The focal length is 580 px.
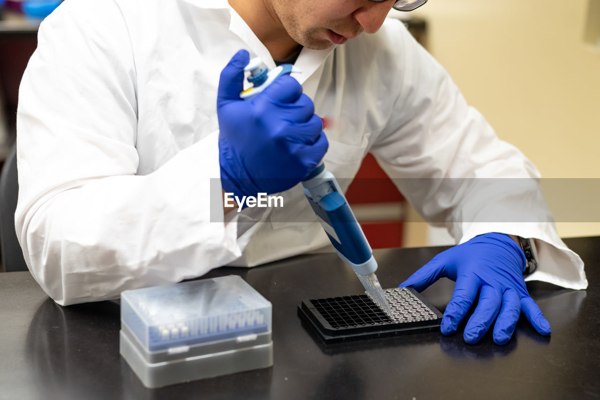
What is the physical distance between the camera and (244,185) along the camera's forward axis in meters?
0.90

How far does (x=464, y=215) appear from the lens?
1.45 m

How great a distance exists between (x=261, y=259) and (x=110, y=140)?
16.7 inches

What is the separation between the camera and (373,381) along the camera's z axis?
0.78 m

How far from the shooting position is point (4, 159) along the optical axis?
3152 mm

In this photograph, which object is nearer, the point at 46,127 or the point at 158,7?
the point at 46,127

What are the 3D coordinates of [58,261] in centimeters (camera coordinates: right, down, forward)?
(-40, 10, 96)

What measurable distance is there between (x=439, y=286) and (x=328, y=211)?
398 mm

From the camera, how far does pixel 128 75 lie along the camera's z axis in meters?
1.15

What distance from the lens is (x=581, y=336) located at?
936mm

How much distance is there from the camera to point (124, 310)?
80cm

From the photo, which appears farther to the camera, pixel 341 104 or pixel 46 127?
pixel 341 104

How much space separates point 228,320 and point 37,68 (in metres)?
0.66

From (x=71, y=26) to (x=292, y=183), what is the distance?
1.96 ft

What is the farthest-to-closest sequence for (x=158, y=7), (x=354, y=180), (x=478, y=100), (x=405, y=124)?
(x=354, y=180) → (x=478, y=100) → (x=405, y=124) → (x=158, y=7)

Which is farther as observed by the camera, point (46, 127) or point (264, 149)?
point (46, 127)

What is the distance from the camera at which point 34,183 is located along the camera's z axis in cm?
99

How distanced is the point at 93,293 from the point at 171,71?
49 cm

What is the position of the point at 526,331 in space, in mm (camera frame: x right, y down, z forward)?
(374, 217, 956)

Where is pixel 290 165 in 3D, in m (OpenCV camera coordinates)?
(-0.01, -0.05, 0.85)

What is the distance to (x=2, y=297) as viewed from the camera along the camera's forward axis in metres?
1.03

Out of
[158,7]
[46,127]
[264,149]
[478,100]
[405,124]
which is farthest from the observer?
[478,100]

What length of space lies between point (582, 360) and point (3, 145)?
302 cm
